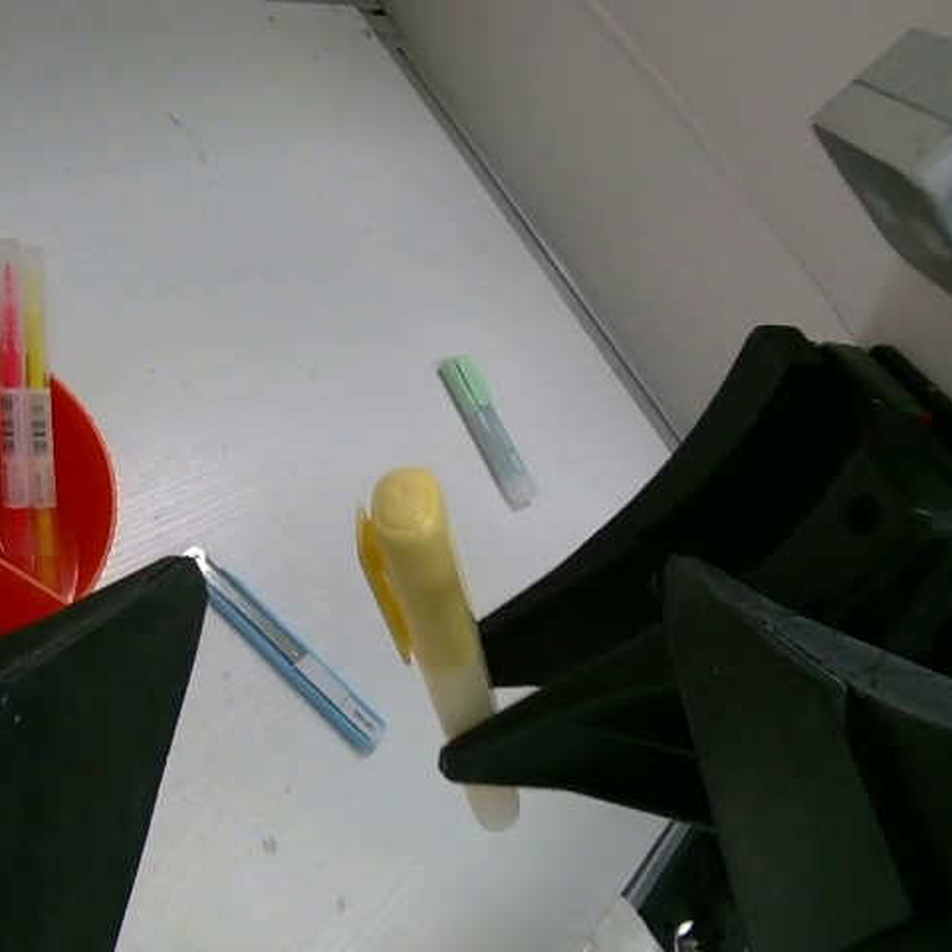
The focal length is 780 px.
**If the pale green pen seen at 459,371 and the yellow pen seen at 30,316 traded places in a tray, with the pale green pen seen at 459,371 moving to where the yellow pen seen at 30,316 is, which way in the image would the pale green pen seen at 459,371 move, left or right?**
left

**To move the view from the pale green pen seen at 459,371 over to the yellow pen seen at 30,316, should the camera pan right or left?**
left

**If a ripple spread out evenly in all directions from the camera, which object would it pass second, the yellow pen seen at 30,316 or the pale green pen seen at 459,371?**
the pale green pen

